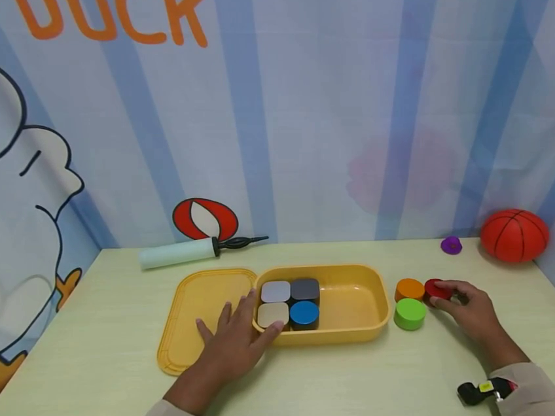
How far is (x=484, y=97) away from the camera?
23.47 inches

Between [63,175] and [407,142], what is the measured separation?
0.67 meters

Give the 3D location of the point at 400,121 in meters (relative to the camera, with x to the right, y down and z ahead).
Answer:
(0.231, -0.180, 0.618)

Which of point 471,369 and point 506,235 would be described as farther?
point 506,235

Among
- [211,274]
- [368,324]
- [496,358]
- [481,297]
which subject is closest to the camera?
[496,358]

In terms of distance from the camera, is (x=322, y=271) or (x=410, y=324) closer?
(x=410, y=324)

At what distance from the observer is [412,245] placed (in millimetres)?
787

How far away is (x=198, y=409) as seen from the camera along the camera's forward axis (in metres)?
0.46

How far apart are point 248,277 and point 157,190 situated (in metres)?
0.27

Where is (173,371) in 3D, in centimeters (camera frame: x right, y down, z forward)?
(-16.7, 29.5, 56.9)

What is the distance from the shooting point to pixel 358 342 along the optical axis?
1.894 ft

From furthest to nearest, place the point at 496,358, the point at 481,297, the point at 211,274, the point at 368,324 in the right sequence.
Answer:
the point at 211,274 → the point at 368,324 → the point at 481,297 → the point at 496,358

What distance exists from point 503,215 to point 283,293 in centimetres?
49.6

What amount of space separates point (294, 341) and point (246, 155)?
1.272ft

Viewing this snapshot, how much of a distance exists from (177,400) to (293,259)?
382 millimetres

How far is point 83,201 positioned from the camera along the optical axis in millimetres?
763

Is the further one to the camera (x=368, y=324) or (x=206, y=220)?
(x=206, y=220)

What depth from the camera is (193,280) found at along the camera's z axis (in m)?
0.72

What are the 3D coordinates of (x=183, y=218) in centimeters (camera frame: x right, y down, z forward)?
(-20.6, 2.7, 78.0)

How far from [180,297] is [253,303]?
186 millimetres

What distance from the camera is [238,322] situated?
1.823ft

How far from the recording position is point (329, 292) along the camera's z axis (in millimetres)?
648

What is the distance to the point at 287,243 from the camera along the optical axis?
32.53 inches
